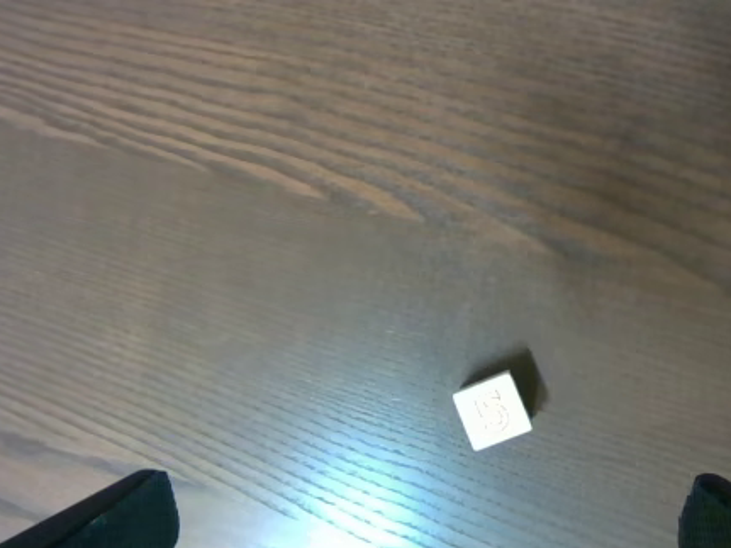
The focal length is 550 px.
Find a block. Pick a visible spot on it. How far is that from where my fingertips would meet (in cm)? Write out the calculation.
Where the fingertips would meet: pixel (417, 501), depth ≈ 9.5 cm
Block: pixel (492, 409), depth ≈ 27.1 cm
Forward = object depth - fingertip depth = 27.1 - 9.5 = 17.6 cm
Right of the fingertips ≈ 3.5 cm
Down from the fingertips ≈ 1.7 cm
Distance = √(forward² + right² + down²) = √(17.6² + 3.5² + 1.7²) = 18.0 cm
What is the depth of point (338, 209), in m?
0.325
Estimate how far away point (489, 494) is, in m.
0.297
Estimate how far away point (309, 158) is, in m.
0.331
